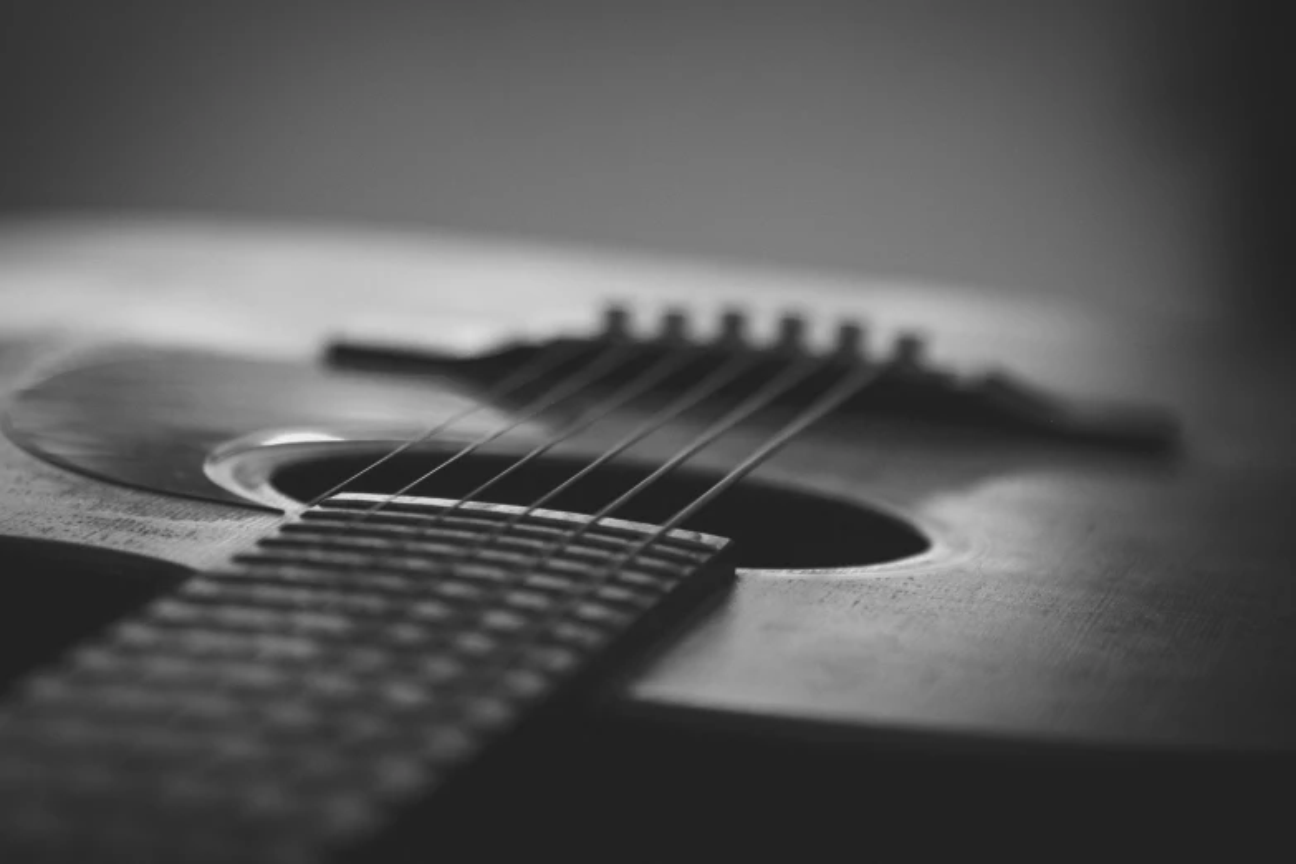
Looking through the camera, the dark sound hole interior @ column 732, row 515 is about 0.371m away.
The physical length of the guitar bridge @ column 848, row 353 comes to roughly 0.153m.
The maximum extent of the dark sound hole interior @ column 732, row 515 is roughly 0.100m.
